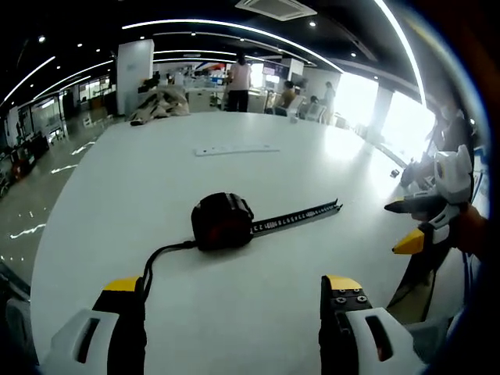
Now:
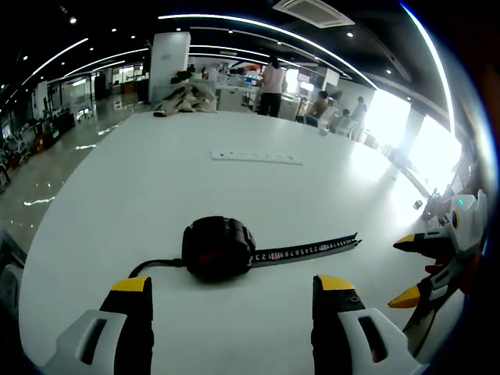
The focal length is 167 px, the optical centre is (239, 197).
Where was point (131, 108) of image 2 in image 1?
[101, 123]
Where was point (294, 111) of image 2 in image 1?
[263, 104]
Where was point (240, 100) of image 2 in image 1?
[208, 100]
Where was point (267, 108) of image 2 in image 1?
[236, 105]
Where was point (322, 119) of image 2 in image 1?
[290, 108]
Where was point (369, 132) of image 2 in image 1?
[339, 115]
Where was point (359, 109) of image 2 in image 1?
[328, 94]
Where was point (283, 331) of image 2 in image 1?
[294, 288]
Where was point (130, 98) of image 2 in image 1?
[98, 114]
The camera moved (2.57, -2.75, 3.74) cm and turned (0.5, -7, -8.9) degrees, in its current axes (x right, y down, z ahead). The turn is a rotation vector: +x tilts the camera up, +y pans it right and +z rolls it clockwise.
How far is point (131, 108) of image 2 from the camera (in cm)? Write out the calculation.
In image 1: (101, 123)
Lens distortion: too large to triangulate
Depth by eye ~ 356.2 cm
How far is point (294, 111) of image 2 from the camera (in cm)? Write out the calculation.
In image 1: (263, 104)
Lens distortion: too large to triangulate
Depth by eye ~ 292.9 cm
